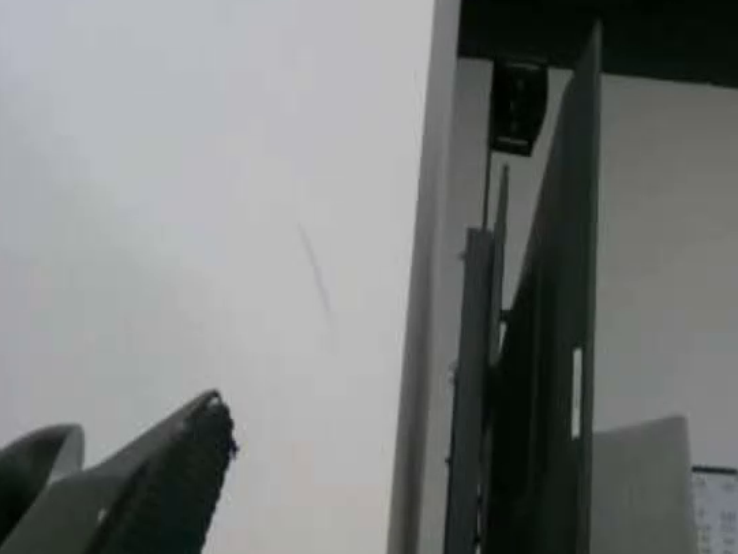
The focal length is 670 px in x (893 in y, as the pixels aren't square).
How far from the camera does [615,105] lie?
2.98 meters

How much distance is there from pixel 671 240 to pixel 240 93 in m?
2.35

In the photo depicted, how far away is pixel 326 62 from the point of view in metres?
0.95

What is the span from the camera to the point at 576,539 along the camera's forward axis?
0.68m

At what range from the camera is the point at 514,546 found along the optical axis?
0.83 meters

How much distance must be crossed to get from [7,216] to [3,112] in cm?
12.1

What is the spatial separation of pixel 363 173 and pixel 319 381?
21.7 cm

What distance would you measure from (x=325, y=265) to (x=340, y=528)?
0.25m

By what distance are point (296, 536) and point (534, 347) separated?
356 mm

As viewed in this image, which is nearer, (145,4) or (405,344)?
(405,344)

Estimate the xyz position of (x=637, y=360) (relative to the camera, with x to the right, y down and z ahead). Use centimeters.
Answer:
(111.5, 25.9, 263.6)

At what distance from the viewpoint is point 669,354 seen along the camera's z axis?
2.63 meters

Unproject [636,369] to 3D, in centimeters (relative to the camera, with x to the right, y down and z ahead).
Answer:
(110.6, 28.4, 262.6)

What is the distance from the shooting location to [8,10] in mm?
1025

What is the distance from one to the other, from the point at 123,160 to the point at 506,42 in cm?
230.8

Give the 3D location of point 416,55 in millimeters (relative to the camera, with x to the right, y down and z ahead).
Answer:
(70, -231, 938)

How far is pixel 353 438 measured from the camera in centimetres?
80.2

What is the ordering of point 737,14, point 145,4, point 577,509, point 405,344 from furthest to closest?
point 737,14 → point 145,4 → point 405,344 → point 577,509

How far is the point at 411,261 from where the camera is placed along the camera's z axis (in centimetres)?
85.8

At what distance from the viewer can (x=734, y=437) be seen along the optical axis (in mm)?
2517

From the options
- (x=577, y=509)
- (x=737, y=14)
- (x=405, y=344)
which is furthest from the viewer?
(x=737, y=14)

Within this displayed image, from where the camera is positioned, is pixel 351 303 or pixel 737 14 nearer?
pixel 351 303

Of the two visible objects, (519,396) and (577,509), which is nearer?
(577,509)
